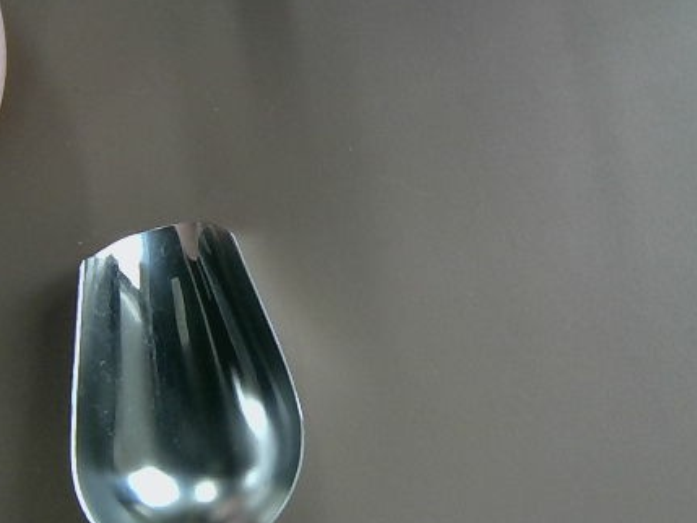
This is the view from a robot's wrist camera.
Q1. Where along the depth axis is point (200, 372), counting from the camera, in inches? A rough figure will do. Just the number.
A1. 13

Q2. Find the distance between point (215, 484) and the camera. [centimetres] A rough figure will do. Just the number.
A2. 33

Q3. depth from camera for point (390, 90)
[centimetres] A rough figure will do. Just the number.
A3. 36

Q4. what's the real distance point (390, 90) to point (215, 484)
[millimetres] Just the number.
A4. 197

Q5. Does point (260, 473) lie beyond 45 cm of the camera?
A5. No

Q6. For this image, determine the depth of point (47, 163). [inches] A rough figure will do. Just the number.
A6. 14

